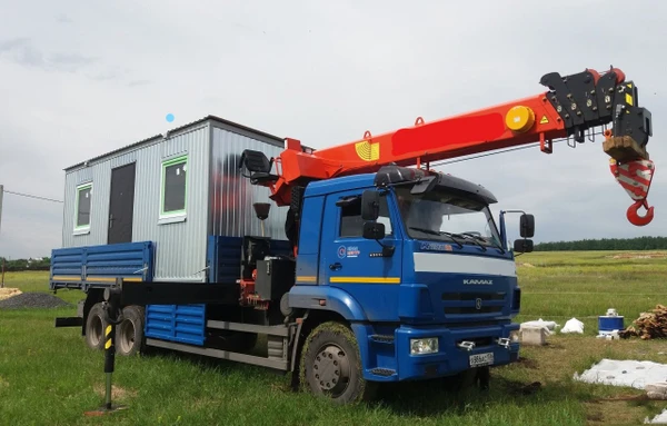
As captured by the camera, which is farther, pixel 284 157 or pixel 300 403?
pixel 284 157

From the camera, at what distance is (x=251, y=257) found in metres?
8.26

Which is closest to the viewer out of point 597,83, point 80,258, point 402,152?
point 597,83

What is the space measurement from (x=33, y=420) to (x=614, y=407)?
6.45 metres

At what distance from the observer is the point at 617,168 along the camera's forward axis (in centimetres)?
584

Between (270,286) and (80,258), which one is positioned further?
(80,258)

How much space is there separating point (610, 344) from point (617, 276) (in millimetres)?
35380

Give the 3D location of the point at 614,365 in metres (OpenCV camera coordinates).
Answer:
(4.35, 2.36, 8.68)

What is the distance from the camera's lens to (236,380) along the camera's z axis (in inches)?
299

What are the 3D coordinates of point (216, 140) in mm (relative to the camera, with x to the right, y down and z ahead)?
(-1773, -1093, 8477)

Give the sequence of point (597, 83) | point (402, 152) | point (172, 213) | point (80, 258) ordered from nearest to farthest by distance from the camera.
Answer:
1. point (597, 83)
2. point (402, 152)
3. point (172, 213)
4. point (80, 258)

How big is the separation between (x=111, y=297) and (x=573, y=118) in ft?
18.5

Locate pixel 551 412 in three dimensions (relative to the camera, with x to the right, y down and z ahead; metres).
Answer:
(2.32, 2.12, 5.96)

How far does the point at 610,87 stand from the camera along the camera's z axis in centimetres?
566

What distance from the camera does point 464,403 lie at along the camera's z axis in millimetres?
6629

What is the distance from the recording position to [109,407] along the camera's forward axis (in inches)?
247

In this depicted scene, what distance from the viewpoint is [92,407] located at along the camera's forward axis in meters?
6.28

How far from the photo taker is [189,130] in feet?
28.9

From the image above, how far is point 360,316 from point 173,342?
4041mm

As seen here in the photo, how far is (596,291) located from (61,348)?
2708cm

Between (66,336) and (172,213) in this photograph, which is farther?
(66,336)

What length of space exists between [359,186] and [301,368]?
227cm

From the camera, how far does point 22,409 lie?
6113 mm
